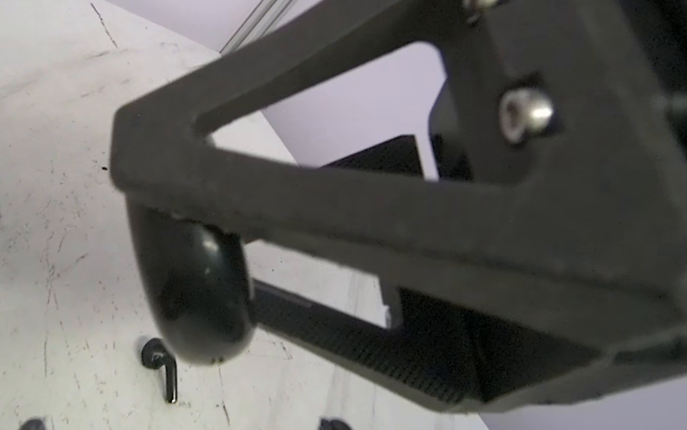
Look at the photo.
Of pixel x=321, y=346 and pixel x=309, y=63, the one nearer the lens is pixel x=309, y=63.
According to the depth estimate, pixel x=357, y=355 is 134 millimetres from the camera.
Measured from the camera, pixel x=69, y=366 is 234 millimetres away.
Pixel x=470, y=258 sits 72 millimetres from the camera.
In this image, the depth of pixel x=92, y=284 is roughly 276 millimetres.
